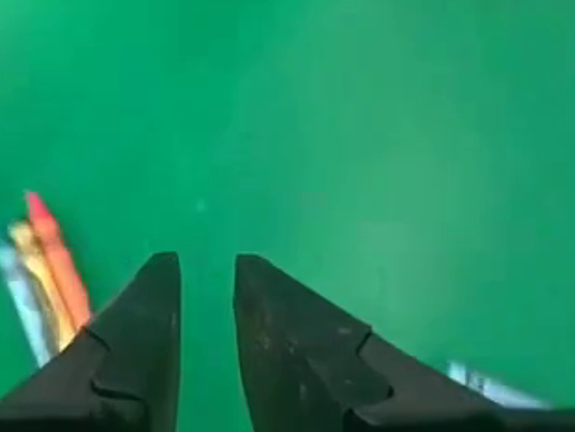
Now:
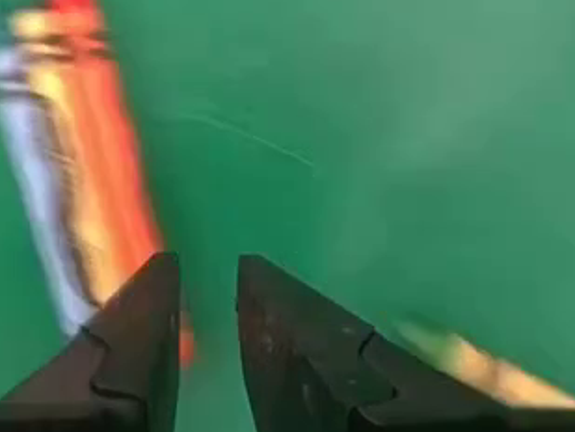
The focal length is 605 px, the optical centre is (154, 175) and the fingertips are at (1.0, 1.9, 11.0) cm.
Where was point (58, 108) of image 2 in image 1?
[40, 280]
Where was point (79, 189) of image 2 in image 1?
[56, 325]
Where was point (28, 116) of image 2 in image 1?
[24, 285]
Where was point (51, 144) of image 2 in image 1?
[37, 301]
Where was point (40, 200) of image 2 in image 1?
[34, 335]
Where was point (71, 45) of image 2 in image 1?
[43, 243]
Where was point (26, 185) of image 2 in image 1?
[25, 323]
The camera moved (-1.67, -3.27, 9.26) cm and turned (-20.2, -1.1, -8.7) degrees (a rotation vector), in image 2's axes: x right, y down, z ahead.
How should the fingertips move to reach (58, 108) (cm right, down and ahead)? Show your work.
Same point in image 1: (40, 280)
Lens distortion: small
Without the rotation = (40, 280) rotated by (20.2, 1.1, 8.7) degrees = (53, 47)
Disparity in y = 47 − 108 = -61 px
Pixels from centre = 47 − 175 = -128 px
Depth = (focal length × move down − pixels from centre × move ahead) / disparity = (605 × (-3.27) − (-128) × 9.26) / (-61) = (-1978.35 − (-1185.28)) / (-61) = -793.07 / (-61) = 13.0 cm
Right of the camera = (x − centre x) × depth / focal length = (58 − 154) × 13.0 / 605 = -2.1 cm
Down from the camera = (y − centre y) × depth / focal length = (108 − 175) × 13.0 / 605 = -1.4 cm
From the fingertips = (right, down, depth) − fingertips = (-2.1, -1.4, 13.0) − (1.0, 1.9, 11.0) = (-3.1, -3.3, 2.0) cm
Would closing now pinch that exact spot? no
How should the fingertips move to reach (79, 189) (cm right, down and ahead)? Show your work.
Same point in image 1: (56, 325)
Lens distortion: small
Without the rotation = (56, 325) rotated by (20.2, 1.1, 8.7) degrees = (65, 94)
Disparity in y = 94 − 189 = -95 px
Pixels from centre = 94 − 175 = -81 px
Depth = (focal length × move down − pixels from centre × move ahead) / disparity = (605 × (-3.27) − (-81) × 9.26) / (-95) = (-1978.35 − (-750.06)) / (-95) = -1228.29 / (-95) = 12.9 cm
Right of the camera = (x − centre x) × depth / focal length = (79 − 154) × 12.9 / 605 = -1.6 cm
Down from the camera = (y − centre y) × depth / focal length = (189 − 175) × 12.9 / 605 = 0.3 cm
From the fingertips = (right, down, depth) − fingertips = (-1.6, 0.3, 12.9) − (1.0, 1.9, 11.0) = (-2.6, -1.6, 1.9) cm
Would closing now pinch that exact spot? no
